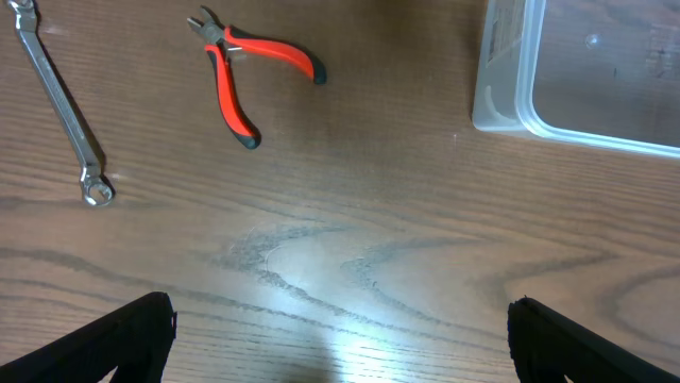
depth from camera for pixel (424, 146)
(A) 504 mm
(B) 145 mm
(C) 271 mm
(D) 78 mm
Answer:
C
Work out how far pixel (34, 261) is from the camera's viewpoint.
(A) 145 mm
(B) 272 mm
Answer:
B
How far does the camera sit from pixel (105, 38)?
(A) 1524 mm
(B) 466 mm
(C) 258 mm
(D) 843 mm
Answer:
C
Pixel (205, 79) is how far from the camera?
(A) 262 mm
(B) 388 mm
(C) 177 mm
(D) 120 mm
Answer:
A
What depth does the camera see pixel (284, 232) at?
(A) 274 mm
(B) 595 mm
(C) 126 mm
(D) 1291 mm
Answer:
A
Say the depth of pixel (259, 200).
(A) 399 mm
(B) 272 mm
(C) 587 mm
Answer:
B
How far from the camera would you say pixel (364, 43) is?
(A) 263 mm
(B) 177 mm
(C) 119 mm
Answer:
A
